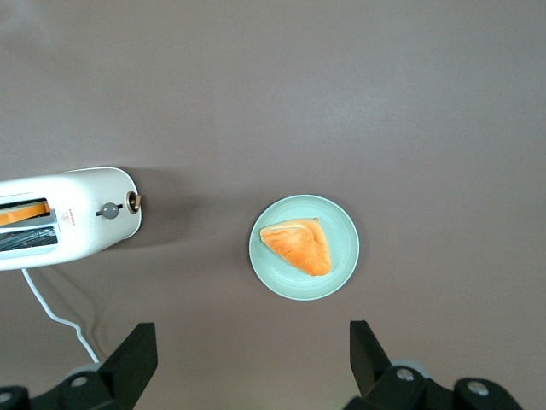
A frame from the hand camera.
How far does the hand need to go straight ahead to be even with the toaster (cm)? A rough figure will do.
Approx. 31 centimetres.
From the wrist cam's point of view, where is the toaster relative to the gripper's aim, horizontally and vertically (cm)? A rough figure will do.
Left: 26 centimetres and up: 1 centimetre.
